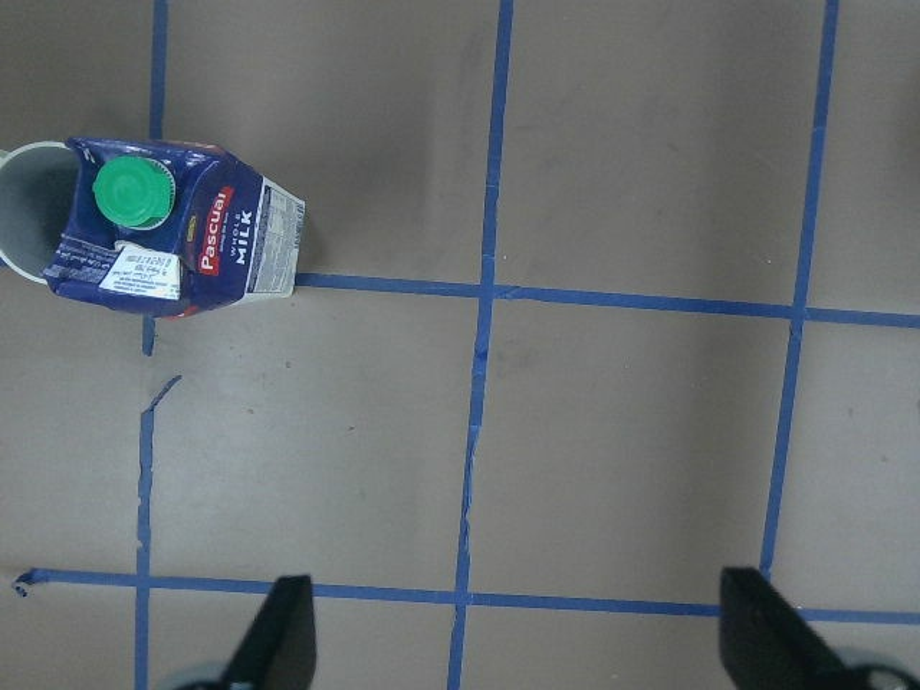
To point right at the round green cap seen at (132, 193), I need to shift 15.8 centimetres to the left and 11.3 centimetres up.
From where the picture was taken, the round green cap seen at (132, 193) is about 29.2 centimetres away.
